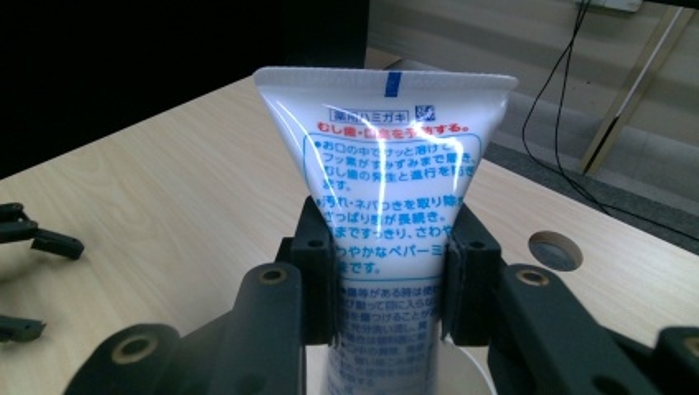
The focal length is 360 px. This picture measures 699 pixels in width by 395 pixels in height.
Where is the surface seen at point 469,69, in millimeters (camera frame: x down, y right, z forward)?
(-524, 494, 1470)

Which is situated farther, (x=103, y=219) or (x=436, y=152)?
(x=103, y=219)

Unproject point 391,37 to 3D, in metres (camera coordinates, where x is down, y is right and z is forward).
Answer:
(-0.729, 0.194, 1.626)

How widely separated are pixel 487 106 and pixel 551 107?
149.7 centimetres

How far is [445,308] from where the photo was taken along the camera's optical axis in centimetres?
8.5

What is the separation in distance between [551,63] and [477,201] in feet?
3.70

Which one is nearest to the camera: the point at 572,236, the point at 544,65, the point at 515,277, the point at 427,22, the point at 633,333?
the point at 515,277

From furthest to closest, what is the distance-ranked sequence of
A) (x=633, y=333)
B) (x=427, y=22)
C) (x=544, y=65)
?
(x=427, y=22), (x=544, y=65), (x=633, y=333)

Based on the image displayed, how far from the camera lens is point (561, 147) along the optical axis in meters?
1.42

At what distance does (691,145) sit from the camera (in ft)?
3.76

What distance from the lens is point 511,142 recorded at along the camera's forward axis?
5.047ft

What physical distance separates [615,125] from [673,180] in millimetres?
275

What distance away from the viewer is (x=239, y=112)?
0.56 metres

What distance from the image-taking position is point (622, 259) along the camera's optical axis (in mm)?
340

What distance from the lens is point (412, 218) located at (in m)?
0.08

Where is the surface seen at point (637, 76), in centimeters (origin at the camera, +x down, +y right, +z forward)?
(-37.9, 90.4, 111.4)

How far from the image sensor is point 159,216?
401 mm

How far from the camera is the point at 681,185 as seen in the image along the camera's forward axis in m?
1.23

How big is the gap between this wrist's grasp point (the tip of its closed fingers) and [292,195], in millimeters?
315

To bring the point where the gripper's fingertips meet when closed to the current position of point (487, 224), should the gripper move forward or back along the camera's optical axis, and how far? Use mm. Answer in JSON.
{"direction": "forward", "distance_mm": 264}

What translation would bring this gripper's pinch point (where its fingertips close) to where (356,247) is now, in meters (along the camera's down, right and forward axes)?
(0.005, -0.007, -0.030)

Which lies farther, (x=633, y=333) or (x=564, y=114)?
(x=564, y=114)

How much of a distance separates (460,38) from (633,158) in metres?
0.77

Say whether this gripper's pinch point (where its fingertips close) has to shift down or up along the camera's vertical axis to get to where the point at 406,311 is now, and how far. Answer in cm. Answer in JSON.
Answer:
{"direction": "down", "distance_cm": 2.0}

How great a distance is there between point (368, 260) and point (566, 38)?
142.0 centimetres

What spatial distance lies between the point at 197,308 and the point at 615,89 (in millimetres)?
1408

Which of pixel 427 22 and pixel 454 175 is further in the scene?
pixel 427 22
